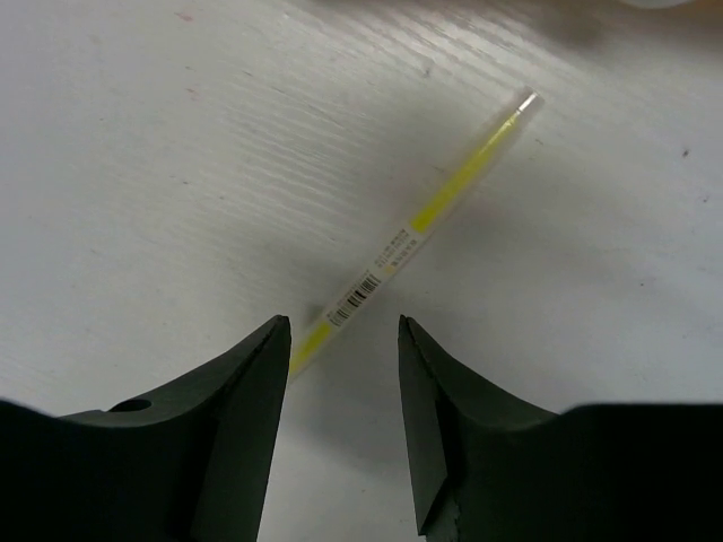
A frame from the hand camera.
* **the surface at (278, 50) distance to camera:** 0.137 m
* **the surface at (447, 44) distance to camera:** 0.130 m
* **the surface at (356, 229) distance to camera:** 0.156 m
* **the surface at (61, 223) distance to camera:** 0.171 m
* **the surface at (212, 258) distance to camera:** 0.168 m
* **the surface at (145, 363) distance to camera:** 0.193 m
